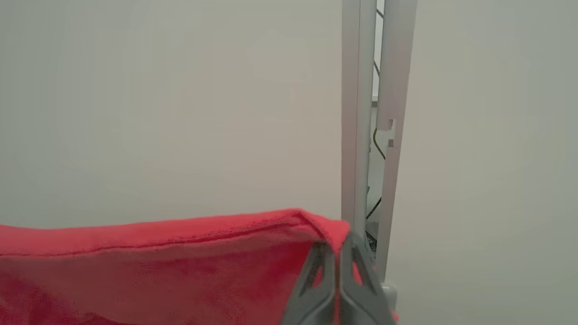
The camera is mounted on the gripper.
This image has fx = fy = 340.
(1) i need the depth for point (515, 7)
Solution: Roughly 30.3 cm from the viewpoint.
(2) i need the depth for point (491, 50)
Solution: Roughly 31.8 cm from the viewpoint.
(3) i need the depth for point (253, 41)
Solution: Roughly 40.2 cm from the viewpoint.
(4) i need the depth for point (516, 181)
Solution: Roughly 33.9 cm from the viewpoint.
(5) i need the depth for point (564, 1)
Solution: Roughly 28.5 cm from the viewpoint.
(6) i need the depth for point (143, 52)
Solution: Roughly 47.7 cm from the viewpoint.
